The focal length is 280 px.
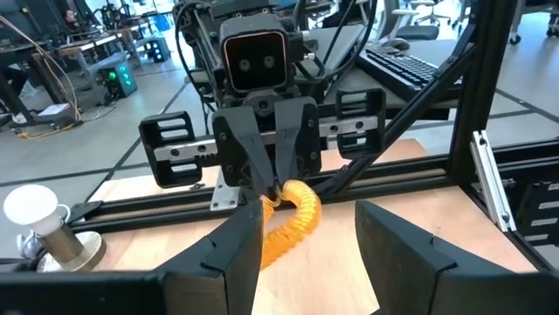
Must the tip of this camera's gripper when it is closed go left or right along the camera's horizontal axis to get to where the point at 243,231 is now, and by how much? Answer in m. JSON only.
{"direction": "left", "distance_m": 0.021}

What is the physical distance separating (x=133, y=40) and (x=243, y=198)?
216.16 inches

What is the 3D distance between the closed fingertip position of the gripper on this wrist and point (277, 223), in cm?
38.5

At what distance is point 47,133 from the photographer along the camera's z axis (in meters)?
3.604

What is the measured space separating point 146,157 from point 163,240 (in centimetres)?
243.7

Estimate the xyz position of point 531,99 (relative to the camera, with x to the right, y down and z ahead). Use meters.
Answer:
(2.066, -0.501, 2.313)

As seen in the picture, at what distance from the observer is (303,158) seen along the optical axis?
8.18 inches

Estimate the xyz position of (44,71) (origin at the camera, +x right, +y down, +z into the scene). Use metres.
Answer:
(-3.044, -1.134, 3.581)

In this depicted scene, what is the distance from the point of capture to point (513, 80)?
8.775ft

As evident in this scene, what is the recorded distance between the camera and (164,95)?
419.8 cm

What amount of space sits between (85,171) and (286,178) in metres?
3.056

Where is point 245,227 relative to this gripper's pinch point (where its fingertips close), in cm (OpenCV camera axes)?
(-2.0, 0.0, -2.9)

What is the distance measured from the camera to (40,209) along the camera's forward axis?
40.9cm

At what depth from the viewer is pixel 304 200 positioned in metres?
0.126

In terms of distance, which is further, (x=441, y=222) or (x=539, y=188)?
(x=539, y=188)

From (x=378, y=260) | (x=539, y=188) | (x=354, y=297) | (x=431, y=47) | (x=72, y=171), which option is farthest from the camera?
(x=72, y=171)

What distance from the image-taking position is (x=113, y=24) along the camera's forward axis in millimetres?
4510

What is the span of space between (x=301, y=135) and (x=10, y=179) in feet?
11.849

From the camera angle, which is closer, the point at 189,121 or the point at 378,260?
the point at 378,260

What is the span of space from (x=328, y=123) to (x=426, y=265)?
16.4 centimetres

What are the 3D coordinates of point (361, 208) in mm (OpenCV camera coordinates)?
(28, 17, 100)

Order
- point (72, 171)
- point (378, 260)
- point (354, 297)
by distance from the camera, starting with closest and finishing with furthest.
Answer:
1. point (378, 260)
2. point (354, 297)
3. point (72, 171)

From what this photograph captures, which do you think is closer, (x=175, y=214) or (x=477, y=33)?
(x=477, y=33)

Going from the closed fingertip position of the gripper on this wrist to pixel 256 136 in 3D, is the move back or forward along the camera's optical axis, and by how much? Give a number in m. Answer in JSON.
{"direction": "forward", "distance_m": 0.074}

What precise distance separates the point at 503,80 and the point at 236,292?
3.474 m

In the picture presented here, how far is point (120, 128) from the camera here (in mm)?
3384

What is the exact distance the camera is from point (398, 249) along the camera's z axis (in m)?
0.074
